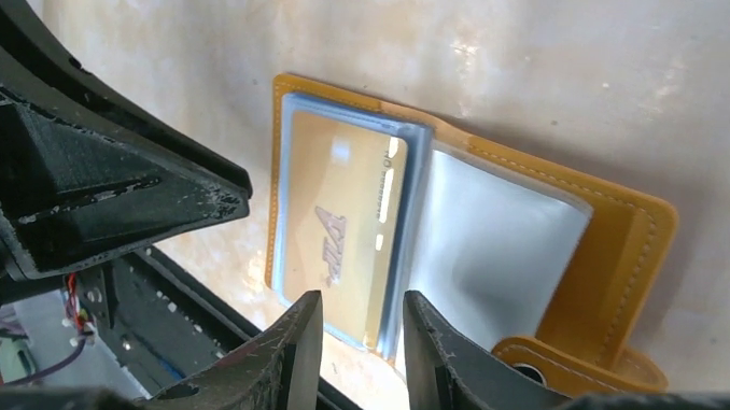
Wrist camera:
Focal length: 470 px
Prompt: Hey, if the robot just pushed the gripper straight forward, would it end up within 2 cm of the gold credit card seen at x=344, y=222?
Options: No | Yes
Response: Yes

Prompt: Tell me which way the card holder seen at x=623, y=243 should move sideways to be centred in the frame.
Options: right | left
Response: left

Prompt: Which is it for the card holder seen at x=623, y=243 to reach the gold credit card seen at x=344, y=222: farther from the camera, or closer to it?
Options: closer | farther
Response: farther

